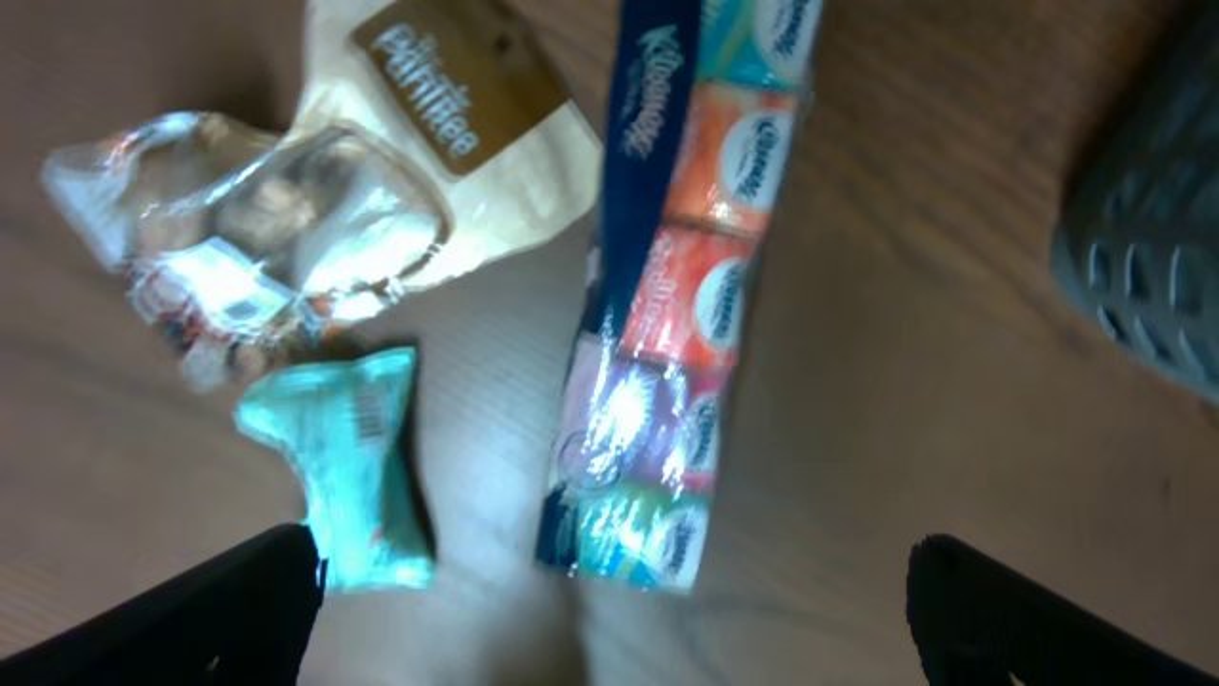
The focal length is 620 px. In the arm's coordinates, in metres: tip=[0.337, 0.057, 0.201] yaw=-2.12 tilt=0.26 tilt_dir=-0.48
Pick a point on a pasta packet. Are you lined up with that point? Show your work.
Pasta packet: pixel (269, 235)
Going straight down, the gripper lands at: (618, 354)
Gap right in the picture ≈ -0.154 m
Gap up in the picture ≈ 0.044 m
Picture right, in the arm's axes = (cos(yaw), sin(yaw)) = (cos(-2.12), sin(-2.12)) = (-0.522, -0.853)
Picture up, in the arm's axes = (-sin(yaw), cos(yaw)) = (0.853, -0.522)
Move = gap right * picture right + gap up * picture up = -0.154 * (-0.522, -0.853) + 0.044 * (0.853, -0.522) = (0.118, 0.108) m
New position = tip + move = (0.337, 0.057) + (0.118, 0.108) = (0.455, 0.165) m
Length of the move = sqrt(0.118^2 + 0.108^2) = 0.160 m
Lined up (within 0.02 m)? 0.160 >= 0.02, so no
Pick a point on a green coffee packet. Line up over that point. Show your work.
Green coffee packet: pixel (324, 410)
Going straight down, the gripper lands at: (618, 354)
Gap right in the picture ≈ -0.137 m
Gap up in the picture ≈ -0.036 m
Picture right, in the arm's axes = (cos(yaw), sin(yaw)) = (cos(-2.12), sin(-2.12)) = (-0.522, -0.853)
Picture up, in the arm's axes = (-sin(yaw), cos(yaw)) = (0.853, -0.522)
Move = gap right * picture right + gap up * picture up = -0.137 * (-0.522, -0.853) + (-0.036) * (0.853, -0.522) = (0.041, 0.136) m
New position = tip + move = (0.337, 0.057) + (0.041, 0.136) = (0.378, 0.193) m
Length of the move = sqrt(0.041^2 + 0.136^2) = 0.142 m
Lined up to begin with (within 0.02 m)? 0.142 >= 0.02, so no
